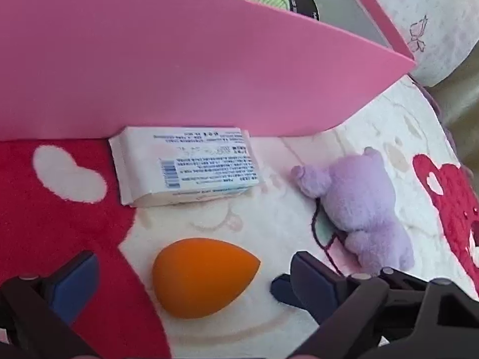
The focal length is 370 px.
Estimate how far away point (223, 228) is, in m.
0.222
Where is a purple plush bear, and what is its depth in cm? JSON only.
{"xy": [360, 206], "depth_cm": 24.5}
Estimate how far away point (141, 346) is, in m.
0.161
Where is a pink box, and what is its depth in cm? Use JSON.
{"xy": [168, 60], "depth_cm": 16.2}
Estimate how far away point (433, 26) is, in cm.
49.5
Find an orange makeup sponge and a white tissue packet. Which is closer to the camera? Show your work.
Orange makeup sponge: at (201, 284), depth ~ 16.4 cm
White tissue packet: at (186, 171), depth ~ 20.6 cm
Depths: 16.4 < 20.6
Answer: orange makeup sponge
